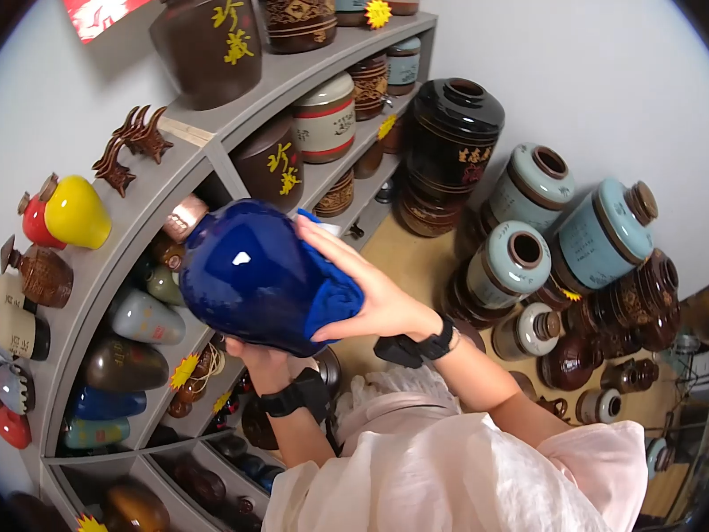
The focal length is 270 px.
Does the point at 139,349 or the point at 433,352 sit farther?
the point at 139,349

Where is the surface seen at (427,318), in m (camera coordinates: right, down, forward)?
(0.079, 0.057, 0.284)

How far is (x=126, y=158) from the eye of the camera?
0.387 meters

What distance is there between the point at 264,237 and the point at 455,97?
1.023 meters

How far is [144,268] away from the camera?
552 millimetres

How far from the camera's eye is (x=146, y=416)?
551 millimetres

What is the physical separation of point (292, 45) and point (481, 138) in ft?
2.574

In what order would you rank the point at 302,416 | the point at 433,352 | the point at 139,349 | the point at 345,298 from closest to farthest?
the point at 345,298 → the point at 433,352 → the point at 302,416 → the point at 139,349

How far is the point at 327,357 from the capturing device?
0.993 metres

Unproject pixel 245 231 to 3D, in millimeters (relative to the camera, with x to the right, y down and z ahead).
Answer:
(-101, -32, 238)

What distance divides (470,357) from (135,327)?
25.84 inches

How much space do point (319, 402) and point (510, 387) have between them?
0.258 meters

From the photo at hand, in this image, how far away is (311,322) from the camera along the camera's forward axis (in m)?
0.251

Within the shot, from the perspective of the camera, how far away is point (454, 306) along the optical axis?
3.927 ft

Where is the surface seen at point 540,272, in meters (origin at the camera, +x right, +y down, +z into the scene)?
(0.622, 0.017, 0.760)

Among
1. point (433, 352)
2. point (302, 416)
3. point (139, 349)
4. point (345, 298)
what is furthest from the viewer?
point (139, 349)

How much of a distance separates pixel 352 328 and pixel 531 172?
102.6cm

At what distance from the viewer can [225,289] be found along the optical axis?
0.755ft

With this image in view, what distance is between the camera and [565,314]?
1.375 m

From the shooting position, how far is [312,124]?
71.1 cm

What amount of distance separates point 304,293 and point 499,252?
761 mm

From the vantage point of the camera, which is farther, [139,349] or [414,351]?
[139,349]

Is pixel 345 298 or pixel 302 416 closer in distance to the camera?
pixel 345 298
